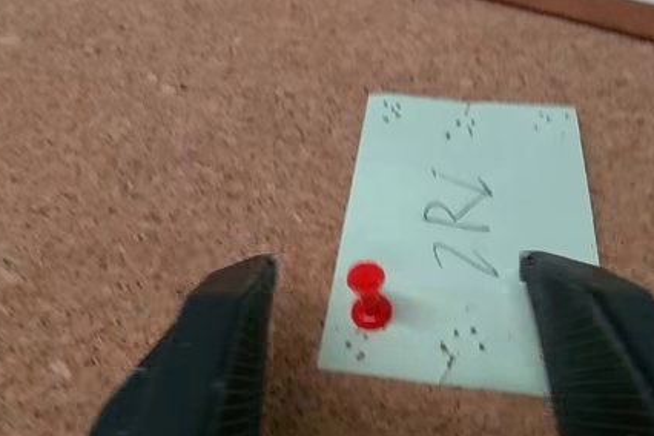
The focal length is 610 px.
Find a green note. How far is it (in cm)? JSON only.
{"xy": [469, 238], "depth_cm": 12.2}
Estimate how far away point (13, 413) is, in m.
0.099
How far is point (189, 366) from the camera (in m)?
0.073
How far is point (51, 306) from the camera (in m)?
0.112
